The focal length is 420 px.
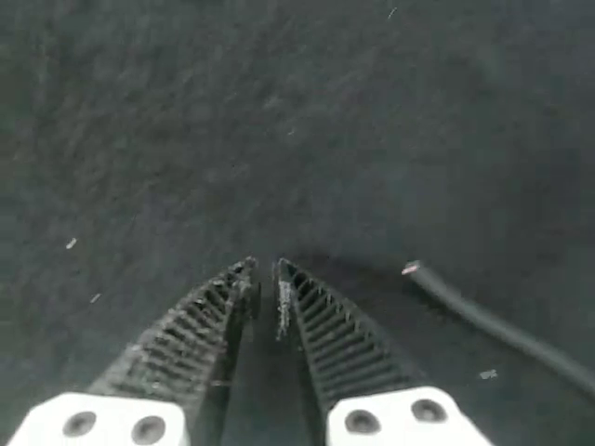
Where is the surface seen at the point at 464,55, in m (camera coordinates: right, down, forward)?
(0.062, -0.059, 0.153)

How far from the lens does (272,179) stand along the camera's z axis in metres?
0.142

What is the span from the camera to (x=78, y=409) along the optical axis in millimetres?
74

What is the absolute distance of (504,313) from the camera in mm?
143

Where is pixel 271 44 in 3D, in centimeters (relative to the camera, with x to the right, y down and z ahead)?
(-0.7, -6.1, 14.8)

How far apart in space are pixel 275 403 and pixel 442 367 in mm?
56

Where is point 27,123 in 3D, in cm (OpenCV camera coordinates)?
(-8.7, -3.1, 13.9)

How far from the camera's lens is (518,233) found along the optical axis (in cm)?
14.7

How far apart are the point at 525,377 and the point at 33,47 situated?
19.8 centimetres

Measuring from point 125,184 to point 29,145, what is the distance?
34mm

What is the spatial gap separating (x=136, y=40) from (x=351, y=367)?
4.96 inches

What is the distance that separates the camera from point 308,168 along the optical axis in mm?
144

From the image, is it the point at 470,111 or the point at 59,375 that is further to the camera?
the point at 470,111

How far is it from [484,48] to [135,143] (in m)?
0.128

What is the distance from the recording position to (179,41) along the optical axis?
14.6 cm

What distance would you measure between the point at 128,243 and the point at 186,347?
0.057m

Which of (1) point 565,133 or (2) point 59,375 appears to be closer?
(2) point 59,375

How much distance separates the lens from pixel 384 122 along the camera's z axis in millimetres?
148

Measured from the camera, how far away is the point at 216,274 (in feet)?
0.451

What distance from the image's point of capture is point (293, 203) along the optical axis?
0.142m
